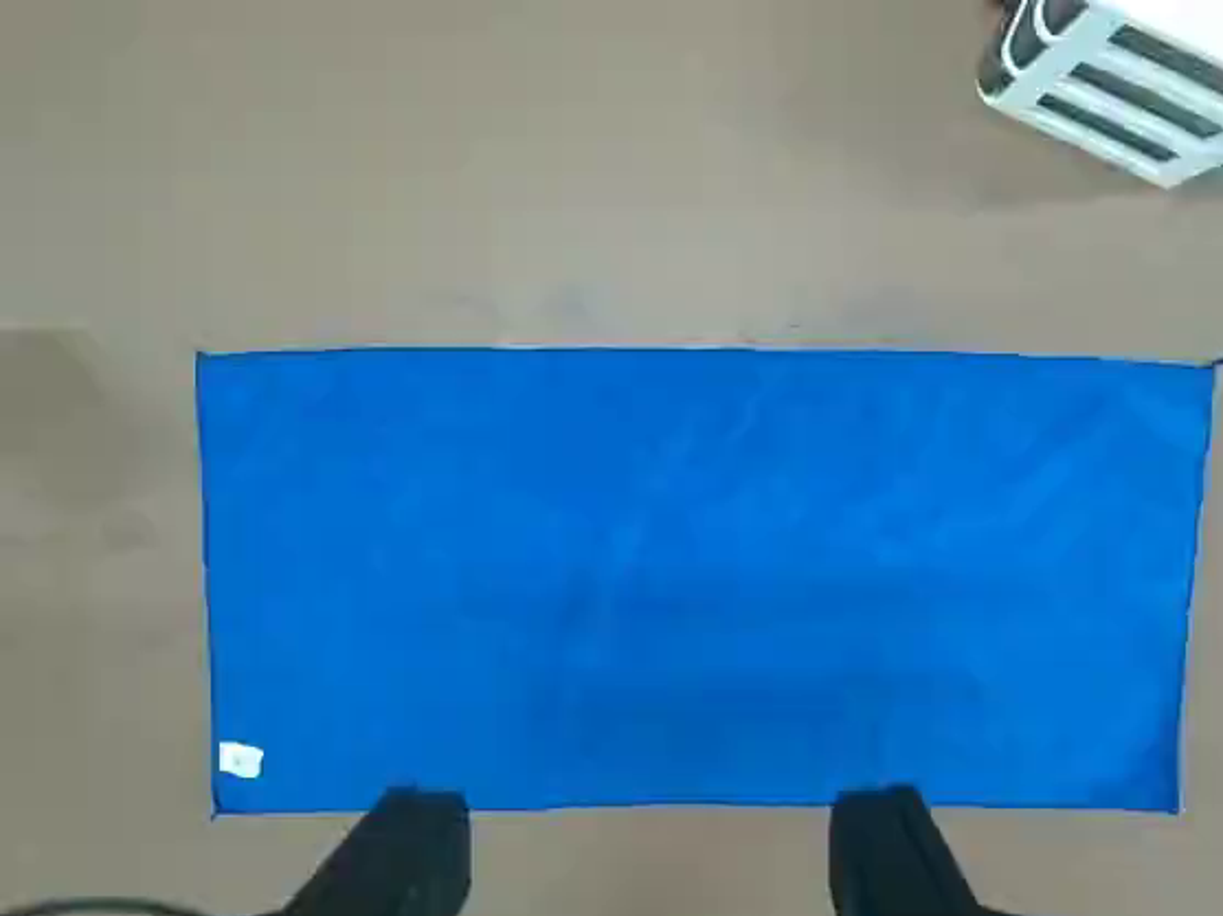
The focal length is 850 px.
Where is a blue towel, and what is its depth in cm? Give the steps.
Location: (523, 581)
Edge pixels: (207, 581), (1191, 578)
Size in the image = √((1191 − 207)² + (581 − 578)²) = 984 px
Actual size ≈ 73.1 cm
Distance = focal length × actual size / size in the image = 850 × 73.1 / 984 = 63.1 cm
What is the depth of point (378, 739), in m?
0.632
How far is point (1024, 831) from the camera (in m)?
0.662
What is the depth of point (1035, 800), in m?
0.658
